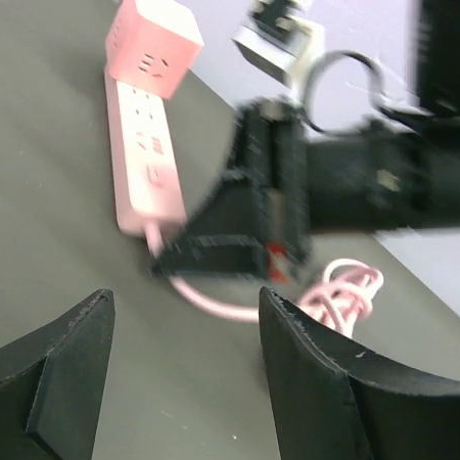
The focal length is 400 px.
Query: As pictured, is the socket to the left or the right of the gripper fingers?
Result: left
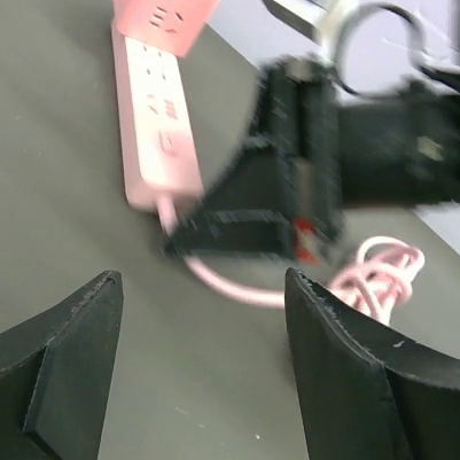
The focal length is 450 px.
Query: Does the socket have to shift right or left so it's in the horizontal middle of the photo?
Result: right
